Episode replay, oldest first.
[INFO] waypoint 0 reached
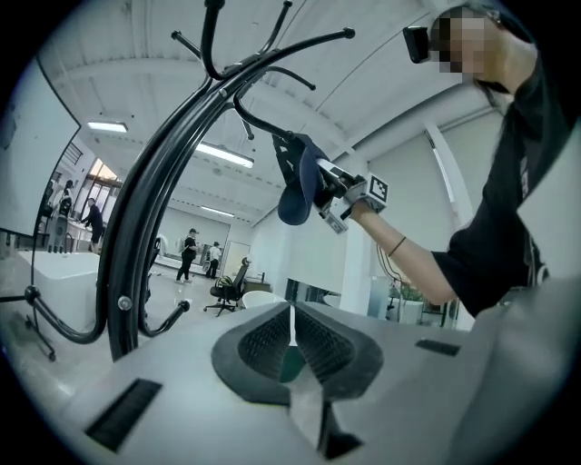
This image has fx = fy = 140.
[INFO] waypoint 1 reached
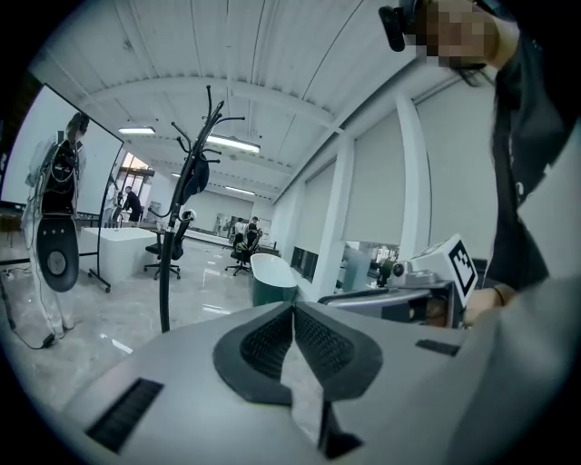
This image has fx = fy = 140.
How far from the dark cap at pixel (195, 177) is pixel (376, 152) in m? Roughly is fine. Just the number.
1.6
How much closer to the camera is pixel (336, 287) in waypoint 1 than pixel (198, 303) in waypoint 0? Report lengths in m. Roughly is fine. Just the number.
0.6
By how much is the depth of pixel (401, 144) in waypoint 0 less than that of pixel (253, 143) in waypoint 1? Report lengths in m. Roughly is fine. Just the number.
1.5
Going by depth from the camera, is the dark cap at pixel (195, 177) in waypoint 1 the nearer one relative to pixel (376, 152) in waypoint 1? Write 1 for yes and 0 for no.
1
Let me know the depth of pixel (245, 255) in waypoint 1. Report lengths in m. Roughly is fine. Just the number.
3.1
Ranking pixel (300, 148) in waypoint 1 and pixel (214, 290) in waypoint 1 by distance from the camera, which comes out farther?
pixel (300, 148) in waypoint 1
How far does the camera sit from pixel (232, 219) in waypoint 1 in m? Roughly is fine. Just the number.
4.4
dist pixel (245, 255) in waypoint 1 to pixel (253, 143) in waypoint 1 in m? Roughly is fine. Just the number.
2.6
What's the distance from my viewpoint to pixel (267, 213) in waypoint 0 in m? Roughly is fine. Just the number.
4.1
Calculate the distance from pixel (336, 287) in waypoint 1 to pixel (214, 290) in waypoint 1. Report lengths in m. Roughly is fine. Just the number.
1.9
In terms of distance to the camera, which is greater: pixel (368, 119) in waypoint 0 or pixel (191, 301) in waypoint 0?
pixel (191, 301) in waypoint 0
